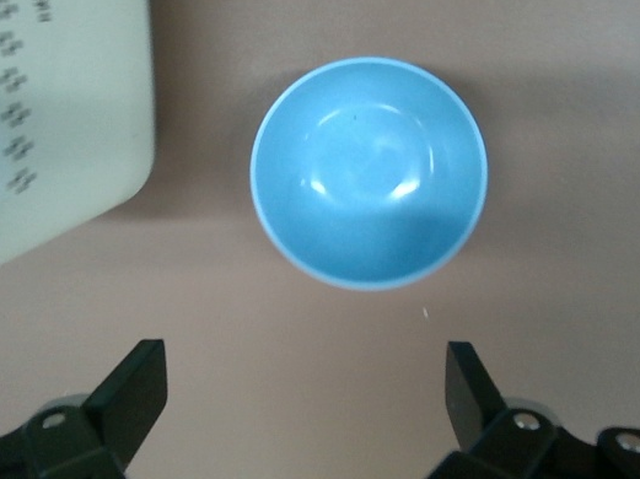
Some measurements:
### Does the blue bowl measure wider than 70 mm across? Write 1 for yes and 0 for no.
1

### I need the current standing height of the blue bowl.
It stands 53 mm high.

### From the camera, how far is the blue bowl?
320 mm from the camera.

